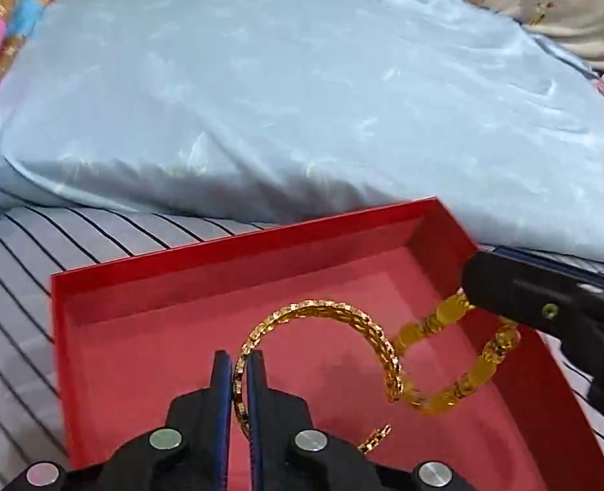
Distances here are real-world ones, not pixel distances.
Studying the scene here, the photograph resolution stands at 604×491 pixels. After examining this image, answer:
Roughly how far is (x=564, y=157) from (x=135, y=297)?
0.482 m

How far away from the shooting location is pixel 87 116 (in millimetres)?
262

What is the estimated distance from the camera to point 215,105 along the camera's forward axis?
0.297 metres

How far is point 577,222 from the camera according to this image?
1.072 ft

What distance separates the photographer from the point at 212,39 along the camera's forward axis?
1.281 ft

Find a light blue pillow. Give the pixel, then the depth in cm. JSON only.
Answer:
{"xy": [303, 95], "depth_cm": 33.6}

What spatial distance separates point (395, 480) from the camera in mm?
72

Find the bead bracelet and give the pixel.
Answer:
(466, 382)

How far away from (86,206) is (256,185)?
0.123m

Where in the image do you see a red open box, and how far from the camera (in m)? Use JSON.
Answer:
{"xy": [212, 258], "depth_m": 0.204}

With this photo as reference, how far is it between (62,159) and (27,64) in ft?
0.580

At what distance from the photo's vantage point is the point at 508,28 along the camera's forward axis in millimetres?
801

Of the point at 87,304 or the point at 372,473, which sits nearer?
the point at 372,473

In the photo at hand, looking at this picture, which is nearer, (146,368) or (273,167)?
(146,368)

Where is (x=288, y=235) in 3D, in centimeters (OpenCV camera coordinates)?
(-0.7, -0.6, 21.8)

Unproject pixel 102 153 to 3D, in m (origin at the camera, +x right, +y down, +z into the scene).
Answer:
(-0.134, -0.064, 0.243)

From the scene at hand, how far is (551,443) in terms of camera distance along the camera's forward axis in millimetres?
186

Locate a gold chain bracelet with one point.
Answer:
[323,309]

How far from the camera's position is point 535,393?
0.200m

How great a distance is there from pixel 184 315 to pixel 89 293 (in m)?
0.056

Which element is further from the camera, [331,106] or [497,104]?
[497,104]
